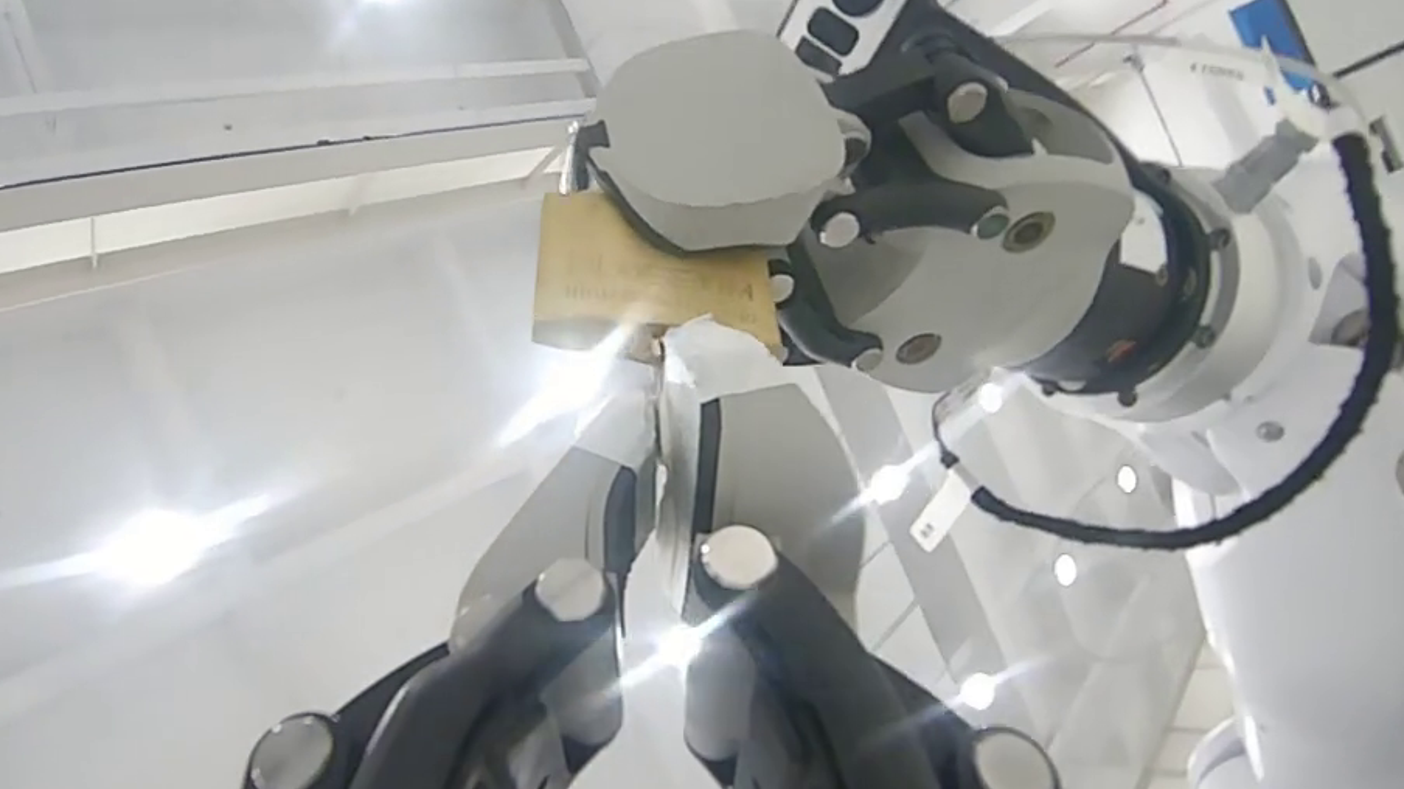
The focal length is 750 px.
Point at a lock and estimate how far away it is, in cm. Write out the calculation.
Position in the image: (612, 280)
Endpoints: (537, 266), (771, 286)
Apparent size = √((771 - 537)² + (286 - 266)²) = 235 px
Physical size ≈ 5.4 cm
Distance = focal length · physical size / apparent size = 750 · 5.4 / 235 = 17.2 cm
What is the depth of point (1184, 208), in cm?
25.2
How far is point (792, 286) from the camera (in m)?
0.201
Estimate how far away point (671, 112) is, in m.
0.163
